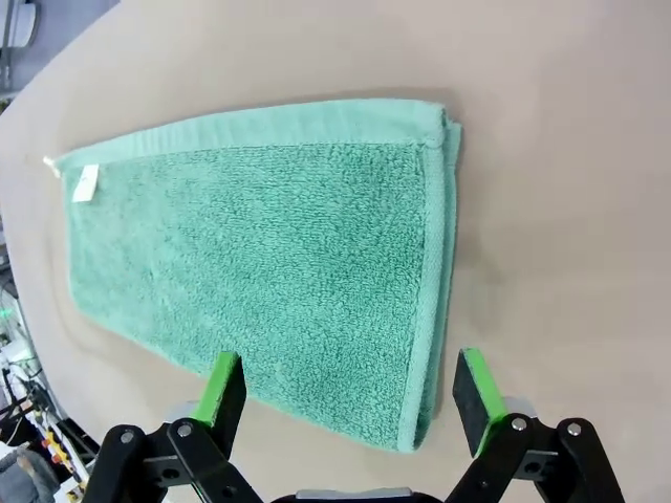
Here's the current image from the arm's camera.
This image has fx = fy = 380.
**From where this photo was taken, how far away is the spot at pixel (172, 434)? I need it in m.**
~0.087 m

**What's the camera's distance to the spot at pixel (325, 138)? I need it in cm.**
~16.6 cm

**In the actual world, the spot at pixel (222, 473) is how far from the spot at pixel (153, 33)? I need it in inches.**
~10.2 in

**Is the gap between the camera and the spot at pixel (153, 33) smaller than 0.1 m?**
No

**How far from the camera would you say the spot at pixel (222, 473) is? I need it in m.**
~0.075 m

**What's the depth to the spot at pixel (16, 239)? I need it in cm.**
~47.3 cm

